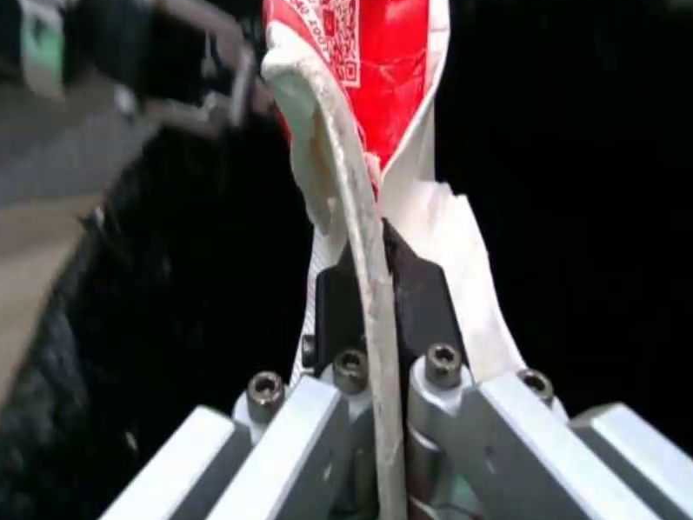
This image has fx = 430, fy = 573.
The surface at x=347, y=61 or the surface at x=3, y=372, which one's closer? Answer: Between the surface at x=347, y=61 and the surface at x=3, y=372, the nearer to the camera turns out to be the surface at x=347, y=61.
Can you tell how far the red-and-white packet at x=364, y=59 is from the camera? Answer: From where the picture was taken, the red-and-white packet at x=364, y=59 is about 0.137 metres away.
How far is the surface at x=20, y=289 from me, looking through this camera? Answer: The photo places the surface at x=20, y=289 at a depth of 0.596 metres.
Estimate how far from the lens the surface at x=369, y=49 is. Answer: Along the camera's viewing axis, the surface at x=369, y=49 is 0.138 metres out.
